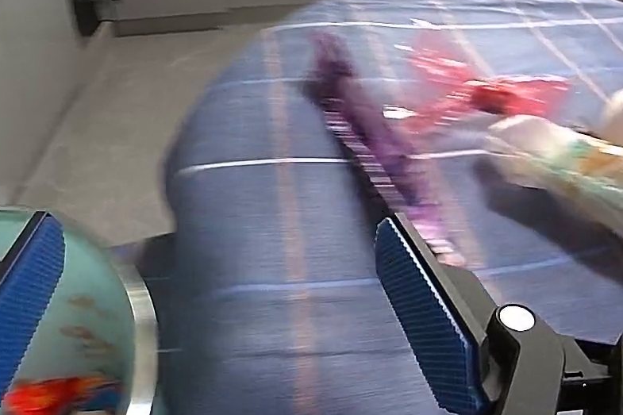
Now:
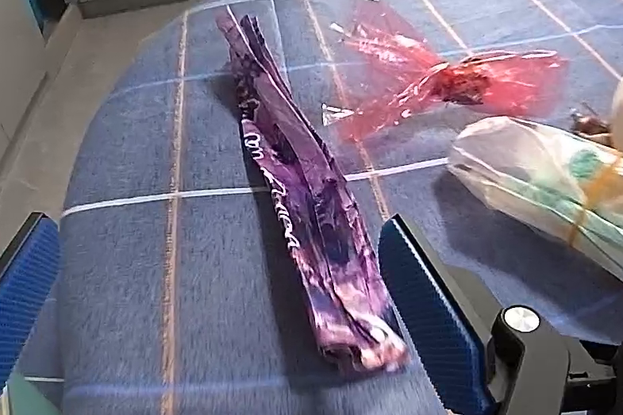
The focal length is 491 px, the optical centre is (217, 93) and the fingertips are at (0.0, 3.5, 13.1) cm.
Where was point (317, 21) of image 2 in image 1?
[376, 47]
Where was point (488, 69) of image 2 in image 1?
[512, 87]
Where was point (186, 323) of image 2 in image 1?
[304, 244]
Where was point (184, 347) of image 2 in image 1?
[306, 259]
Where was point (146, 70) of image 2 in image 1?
[244, 71]
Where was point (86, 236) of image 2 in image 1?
[211, 185]
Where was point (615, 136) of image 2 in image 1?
[602, 135]
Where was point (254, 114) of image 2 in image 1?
[337, 108]
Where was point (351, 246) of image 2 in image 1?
[419, 197]
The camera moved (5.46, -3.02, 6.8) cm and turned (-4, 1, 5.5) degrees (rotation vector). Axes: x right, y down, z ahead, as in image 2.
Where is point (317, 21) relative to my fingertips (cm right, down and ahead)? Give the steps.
Same point in image 1: (376, 47)
Lens distortion: too large to triangulate
Depth by eye ≈ 33.0 cm
Right of the camera = (x - centre x) · depth / focal length = (317 - 217) · 33.0 / 491 = 6.7 cm
Down from the camera = (y - centre y) · depth / focal length = (21 - 93) · 33.0 / 491 = -4.8 cm
From the fingertips = (right, down, depth) - fingertips = (6.7, -4.8, 33.0) - (0.0, 3.5, 13.1) = (6.7, -8.3, 19.9) cm
Would the fingertips close on that exact spot? no
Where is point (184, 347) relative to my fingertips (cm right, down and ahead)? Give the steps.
Same point in image 1: (306, 259)
Lens distortion: too large to triangulate
Depth by eye ≈ 15.3 cm
Right of the camera ≈ -1.1 cm
Down from the camera ≈ 8.8 cm
From the fingertips = (right, down, depth) - fingertips = (-1.1, 8.8, 15.3) - (0.0, 3.5, 13.1) = (-1.1, 5.3, 2.2) cm
Would the fingertips close on that exact spot? no
